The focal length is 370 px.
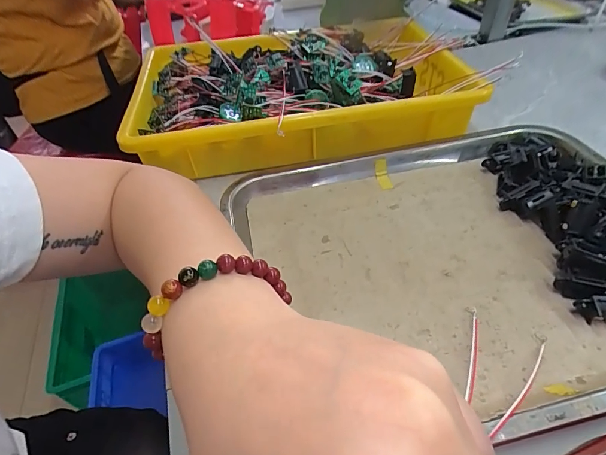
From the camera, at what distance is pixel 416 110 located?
0.366 meters

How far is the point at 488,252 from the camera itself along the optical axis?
29.6 cm

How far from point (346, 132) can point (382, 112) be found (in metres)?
0.039

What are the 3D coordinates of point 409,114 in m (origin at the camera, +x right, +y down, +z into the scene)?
(0.107, -0.113, 0.368)

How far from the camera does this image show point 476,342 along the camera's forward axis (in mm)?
241

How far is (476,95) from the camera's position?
14.37 inches

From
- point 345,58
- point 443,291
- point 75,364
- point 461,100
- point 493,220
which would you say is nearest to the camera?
point 443,291

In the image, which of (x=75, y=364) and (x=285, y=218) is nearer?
(x=285, y=218)

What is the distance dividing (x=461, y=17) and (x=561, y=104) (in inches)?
19.66

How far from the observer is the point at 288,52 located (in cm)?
46.3

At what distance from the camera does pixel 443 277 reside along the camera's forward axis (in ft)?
0.920

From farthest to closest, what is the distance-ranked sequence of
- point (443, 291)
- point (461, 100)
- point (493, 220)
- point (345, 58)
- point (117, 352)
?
point (117, 352), point (345, 58), point (461, 100), point (493, 220), point (443, 291)

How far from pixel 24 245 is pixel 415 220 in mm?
281

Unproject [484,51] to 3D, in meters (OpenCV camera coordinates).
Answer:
(0.300, -0.292, 0.609)

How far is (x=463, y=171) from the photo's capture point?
1.211ft

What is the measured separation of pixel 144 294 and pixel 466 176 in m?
1.034

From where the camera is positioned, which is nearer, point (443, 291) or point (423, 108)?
point (443, 291)

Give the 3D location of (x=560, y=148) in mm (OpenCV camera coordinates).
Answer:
(241, -74, 345)

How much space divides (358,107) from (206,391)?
30.2 centimetres

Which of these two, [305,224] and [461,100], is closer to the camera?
[305,224]

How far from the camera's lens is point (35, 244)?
0.687 feet

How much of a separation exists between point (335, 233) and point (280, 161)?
0.116 m

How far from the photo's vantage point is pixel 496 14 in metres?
0.590
